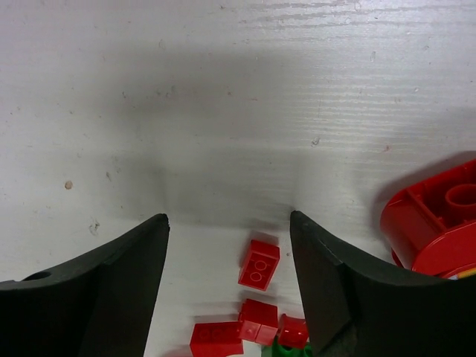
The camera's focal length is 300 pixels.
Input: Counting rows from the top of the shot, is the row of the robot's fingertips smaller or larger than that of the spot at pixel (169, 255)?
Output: Smaller.
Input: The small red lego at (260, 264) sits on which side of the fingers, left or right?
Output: Right.
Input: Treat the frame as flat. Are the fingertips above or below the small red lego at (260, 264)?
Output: Above.
